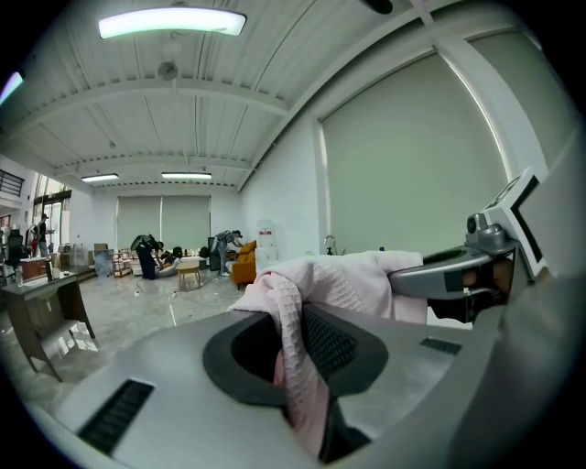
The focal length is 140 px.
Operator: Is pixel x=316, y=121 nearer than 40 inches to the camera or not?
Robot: no
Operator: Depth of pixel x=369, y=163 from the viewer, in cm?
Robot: 106.9 centimeters
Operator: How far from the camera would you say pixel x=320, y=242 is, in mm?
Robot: 1460 millimeters
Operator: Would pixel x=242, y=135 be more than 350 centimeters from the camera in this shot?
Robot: no
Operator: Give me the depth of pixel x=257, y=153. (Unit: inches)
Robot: 102.7 inches
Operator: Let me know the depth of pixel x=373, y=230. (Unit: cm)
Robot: 109.1 centimeters
